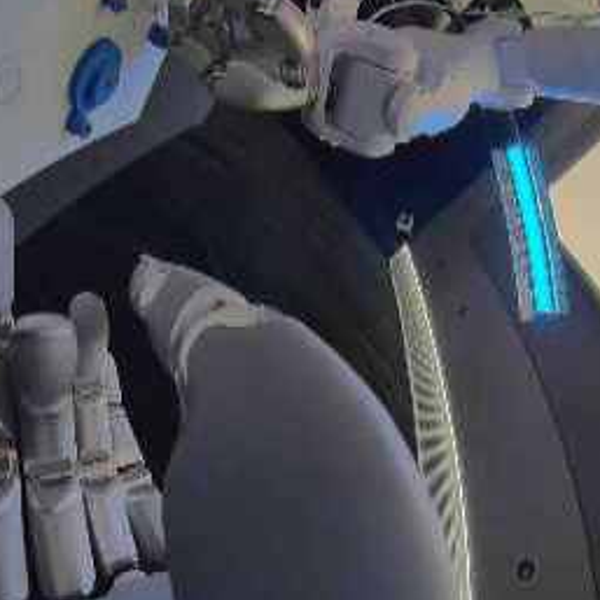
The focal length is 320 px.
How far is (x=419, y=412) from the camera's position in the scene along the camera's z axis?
190.6 cm

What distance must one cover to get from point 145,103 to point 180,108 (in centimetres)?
18.9

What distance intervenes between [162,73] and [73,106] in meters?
0.200

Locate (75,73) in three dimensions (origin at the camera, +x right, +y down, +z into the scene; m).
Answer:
(-0.172, -0.169, 0.204)

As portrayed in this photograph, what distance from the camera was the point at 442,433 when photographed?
1.719m

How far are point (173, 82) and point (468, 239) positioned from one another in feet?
8.864

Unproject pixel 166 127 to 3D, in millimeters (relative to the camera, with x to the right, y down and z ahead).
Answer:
(-242, -286, 567)

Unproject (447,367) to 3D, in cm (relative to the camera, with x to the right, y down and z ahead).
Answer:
(97.6, 30.7, 200.2)

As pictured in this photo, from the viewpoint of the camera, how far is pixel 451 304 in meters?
2.325

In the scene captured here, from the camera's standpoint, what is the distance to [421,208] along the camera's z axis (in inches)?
116.97

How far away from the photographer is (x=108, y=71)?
233 millimetres

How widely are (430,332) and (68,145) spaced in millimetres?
2368

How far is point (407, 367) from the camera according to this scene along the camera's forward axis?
87.18 inches

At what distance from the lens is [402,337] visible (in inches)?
95.48

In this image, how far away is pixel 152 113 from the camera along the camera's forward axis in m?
0.449

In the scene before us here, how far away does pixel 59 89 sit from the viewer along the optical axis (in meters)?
0.198
